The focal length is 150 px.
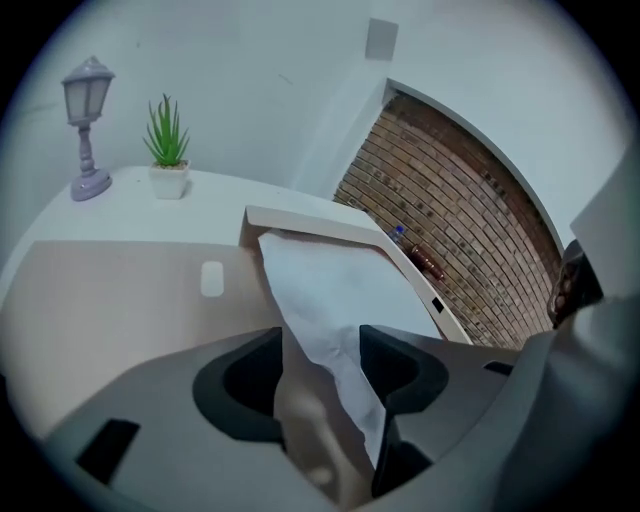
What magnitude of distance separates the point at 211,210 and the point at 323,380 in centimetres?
23.5

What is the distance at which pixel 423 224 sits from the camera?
788 mm

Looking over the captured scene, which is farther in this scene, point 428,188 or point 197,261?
point 428,188

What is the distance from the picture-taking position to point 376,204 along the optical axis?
879 mm

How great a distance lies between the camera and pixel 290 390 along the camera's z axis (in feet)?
0.280

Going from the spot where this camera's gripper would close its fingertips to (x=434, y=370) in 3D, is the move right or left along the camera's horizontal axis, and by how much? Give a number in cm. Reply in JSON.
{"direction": "right", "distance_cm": 3.1}

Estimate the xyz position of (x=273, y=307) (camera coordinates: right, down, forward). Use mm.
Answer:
(-44, 49, 129)

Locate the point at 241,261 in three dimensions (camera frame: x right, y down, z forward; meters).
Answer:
(-0.084, 0.008, 0.147)

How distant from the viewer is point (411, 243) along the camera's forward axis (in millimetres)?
859

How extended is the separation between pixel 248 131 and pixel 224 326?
23.74 inches

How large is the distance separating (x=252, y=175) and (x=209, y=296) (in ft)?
2.039

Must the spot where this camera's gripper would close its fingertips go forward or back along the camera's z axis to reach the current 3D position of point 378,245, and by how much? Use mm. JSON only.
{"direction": "forward", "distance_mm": 96}

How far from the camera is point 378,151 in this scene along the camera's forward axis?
2.475ft

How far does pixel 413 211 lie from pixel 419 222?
0.247 ft

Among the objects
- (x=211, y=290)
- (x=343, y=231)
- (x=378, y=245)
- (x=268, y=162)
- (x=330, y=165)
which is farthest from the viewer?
(x=330, y=165)

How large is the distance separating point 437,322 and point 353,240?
0.140 m

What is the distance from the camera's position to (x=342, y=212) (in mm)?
417

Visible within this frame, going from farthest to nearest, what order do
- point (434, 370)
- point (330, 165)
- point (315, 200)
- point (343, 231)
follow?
point (330, 165), point (315, 200), point (343, 231), point (434, 370)

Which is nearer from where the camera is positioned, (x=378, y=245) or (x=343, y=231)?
(x=343, y=231)

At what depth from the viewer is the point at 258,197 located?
261 millimetres

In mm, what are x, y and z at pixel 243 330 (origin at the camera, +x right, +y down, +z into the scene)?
(-60, 60, 102)

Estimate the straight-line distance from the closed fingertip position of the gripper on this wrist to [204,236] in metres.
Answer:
0.160

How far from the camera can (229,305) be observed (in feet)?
0.361

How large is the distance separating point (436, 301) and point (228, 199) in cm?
34.6

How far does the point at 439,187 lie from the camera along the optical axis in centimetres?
67.5

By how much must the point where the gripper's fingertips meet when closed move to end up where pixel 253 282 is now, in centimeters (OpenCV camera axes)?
(-7.4, -2.6, 2.7)

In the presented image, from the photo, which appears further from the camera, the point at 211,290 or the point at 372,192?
the point at 372,192
